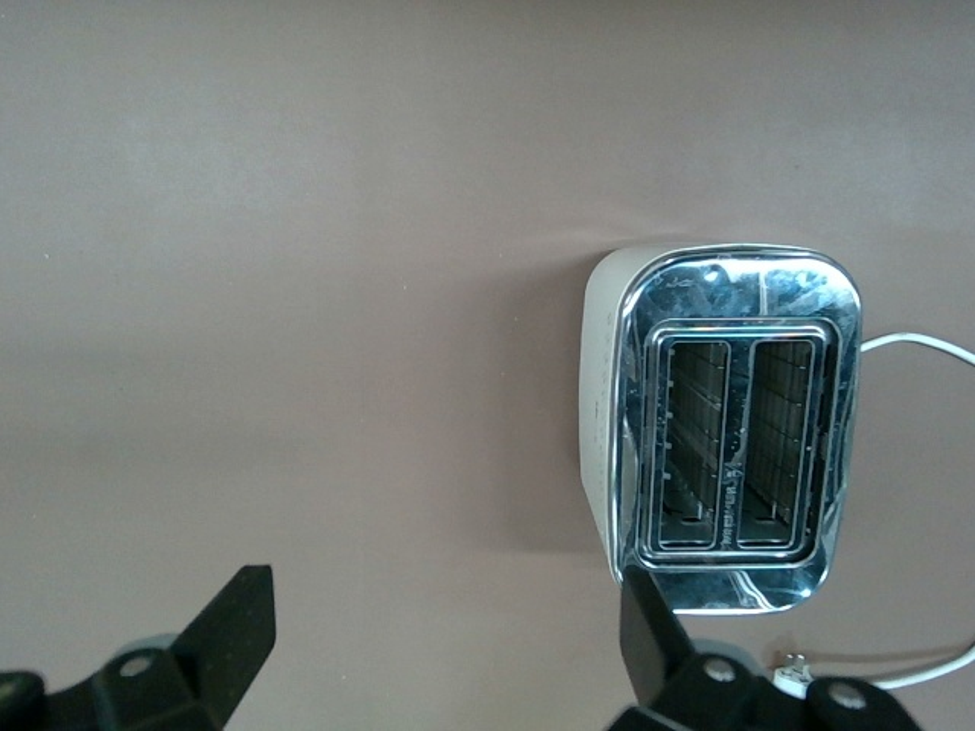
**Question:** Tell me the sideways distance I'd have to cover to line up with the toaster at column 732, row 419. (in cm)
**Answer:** 16.5 cm right

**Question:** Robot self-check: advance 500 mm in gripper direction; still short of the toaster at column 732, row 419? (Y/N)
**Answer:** N

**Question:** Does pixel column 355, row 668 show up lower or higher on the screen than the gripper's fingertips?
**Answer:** lower

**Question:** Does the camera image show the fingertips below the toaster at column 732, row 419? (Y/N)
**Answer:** Y

